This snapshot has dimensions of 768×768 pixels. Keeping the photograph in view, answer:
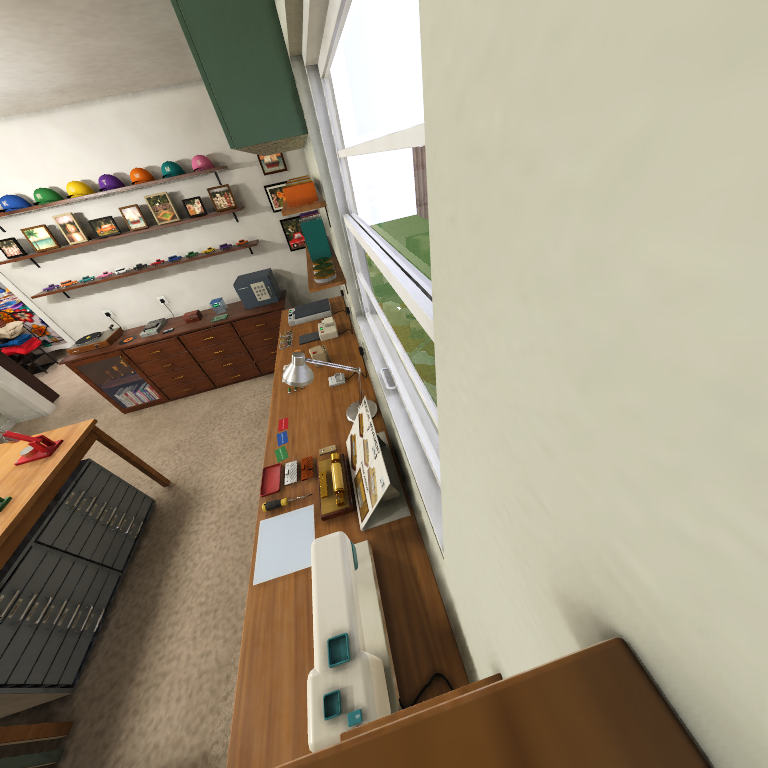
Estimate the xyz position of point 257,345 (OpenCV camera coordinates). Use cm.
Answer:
(-140.7, -42.8, 299.6)

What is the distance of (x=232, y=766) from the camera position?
2.116ft

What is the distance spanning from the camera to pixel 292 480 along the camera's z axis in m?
1.190

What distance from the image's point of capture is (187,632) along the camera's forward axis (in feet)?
4.953

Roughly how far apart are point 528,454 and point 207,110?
338.6 cm

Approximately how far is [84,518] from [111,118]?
295.0 cm

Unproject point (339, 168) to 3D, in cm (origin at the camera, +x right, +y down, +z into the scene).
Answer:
(-17.3, -84.0, 105.0)

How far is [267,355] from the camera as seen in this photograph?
3.098 m

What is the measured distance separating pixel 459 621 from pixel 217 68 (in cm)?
177.4

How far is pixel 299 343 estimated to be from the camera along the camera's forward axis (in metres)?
2.085

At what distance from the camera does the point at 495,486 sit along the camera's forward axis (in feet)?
0.567

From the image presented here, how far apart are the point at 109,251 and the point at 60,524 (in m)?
2.444

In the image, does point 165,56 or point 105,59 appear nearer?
point 105,59

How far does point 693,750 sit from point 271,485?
131.2cm

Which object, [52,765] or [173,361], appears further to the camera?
[173,361]

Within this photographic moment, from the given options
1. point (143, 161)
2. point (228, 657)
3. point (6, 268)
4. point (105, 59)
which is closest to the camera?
point (228, 657)

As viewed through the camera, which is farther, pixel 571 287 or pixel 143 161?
pixel 143 161

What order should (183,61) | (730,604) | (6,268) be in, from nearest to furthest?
(730,604) < (183,61) < (6,268)

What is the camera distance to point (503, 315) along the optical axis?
11.1 cm

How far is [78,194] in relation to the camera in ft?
7.071

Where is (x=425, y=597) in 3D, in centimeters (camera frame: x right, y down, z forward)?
(12.7, 65.2, 82.2)

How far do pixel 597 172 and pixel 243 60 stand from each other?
1.418 m

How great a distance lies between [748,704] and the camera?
0.061m
